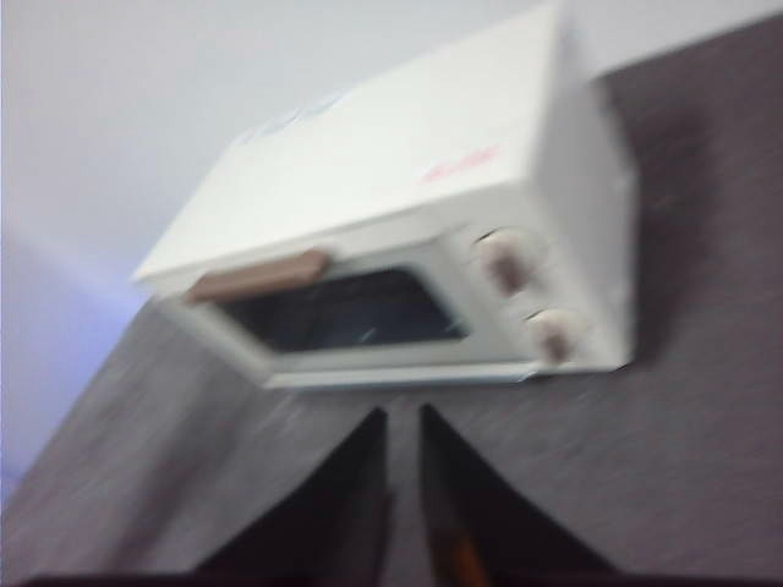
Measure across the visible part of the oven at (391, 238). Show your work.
True span ≈ 26.1 cm
Endpoints: (333, 103), (454, 383)
Span in pixels = sqrt((454 - 333)^2 + (383 - 103)^2) = 305 px
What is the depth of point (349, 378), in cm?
50.7
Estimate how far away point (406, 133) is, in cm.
37.0
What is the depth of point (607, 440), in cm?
38.0
